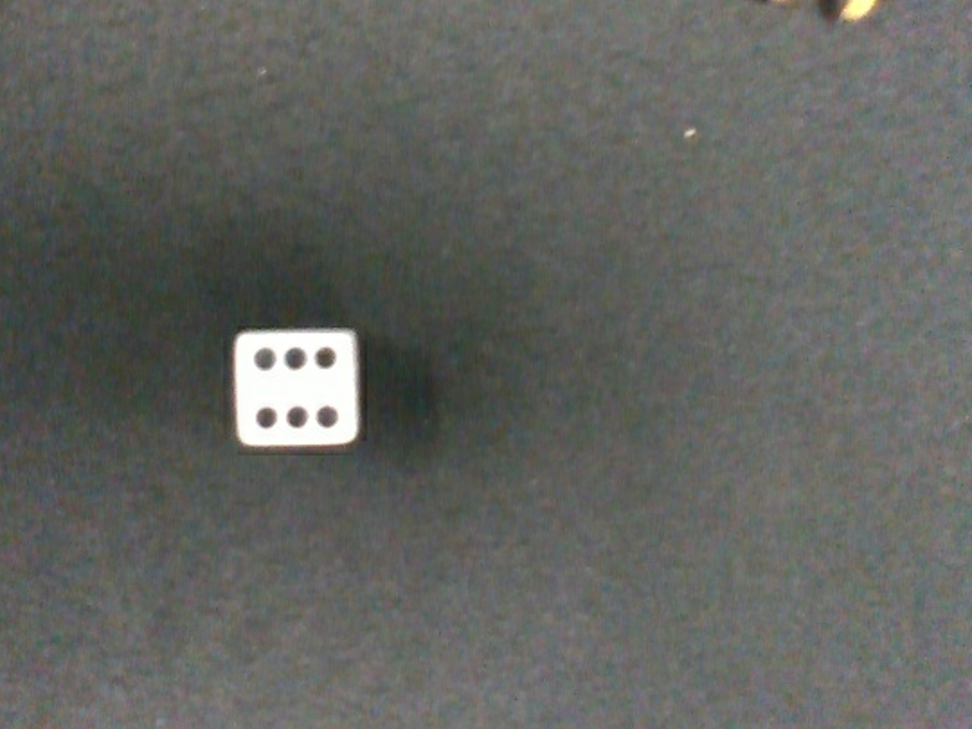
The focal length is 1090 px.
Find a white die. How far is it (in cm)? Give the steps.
Pixel: (294, 377)
Edge pixels: (234, 388), (359, 388)
Size in pixels = 359 − 234 = 125 px
Real size ≈ 1.7 cm
Distance = focal length × real size ÷ size in pixels = 1090 × 1.7 ÷ 125 = 14.8 cm
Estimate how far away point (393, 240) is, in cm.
16.8
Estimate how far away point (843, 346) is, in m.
0.17
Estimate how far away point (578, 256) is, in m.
0.17
